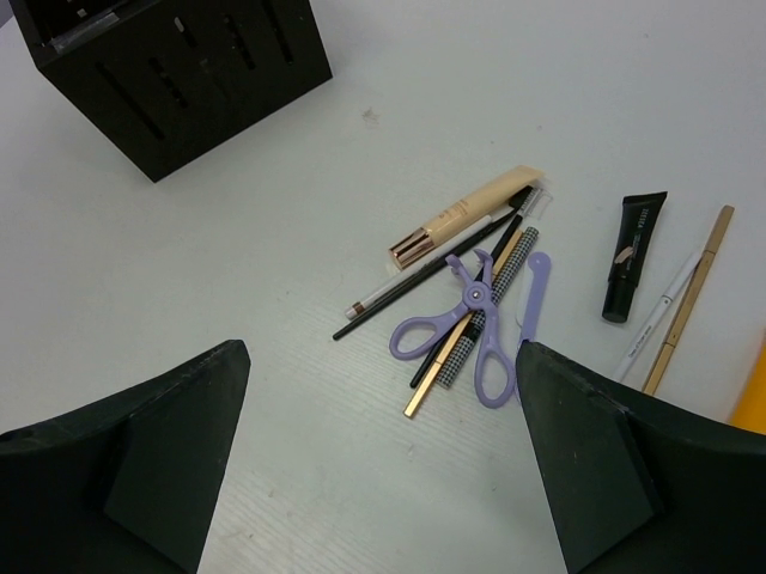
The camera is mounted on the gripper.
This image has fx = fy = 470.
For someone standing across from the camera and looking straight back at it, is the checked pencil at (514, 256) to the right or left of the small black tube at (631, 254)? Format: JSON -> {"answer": "right"}
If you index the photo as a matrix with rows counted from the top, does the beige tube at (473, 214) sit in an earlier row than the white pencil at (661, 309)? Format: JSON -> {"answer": "yes"}
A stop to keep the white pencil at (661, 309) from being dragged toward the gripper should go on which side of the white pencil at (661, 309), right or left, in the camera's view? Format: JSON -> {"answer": "left"}
